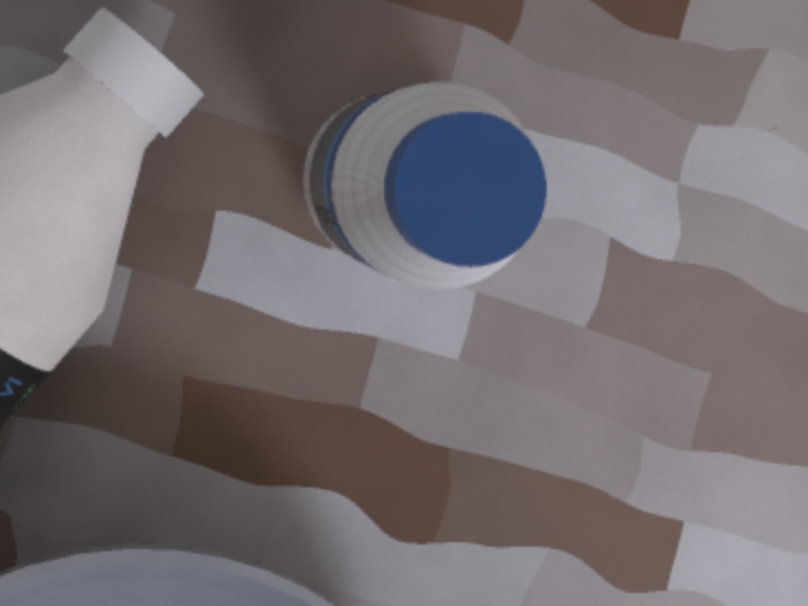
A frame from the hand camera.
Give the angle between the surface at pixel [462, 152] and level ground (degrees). 0 deg
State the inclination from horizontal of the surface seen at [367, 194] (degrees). 65 deg
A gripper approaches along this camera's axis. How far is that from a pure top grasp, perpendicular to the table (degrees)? 11 deg
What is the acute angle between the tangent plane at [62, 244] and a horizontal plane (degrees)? 40 deg
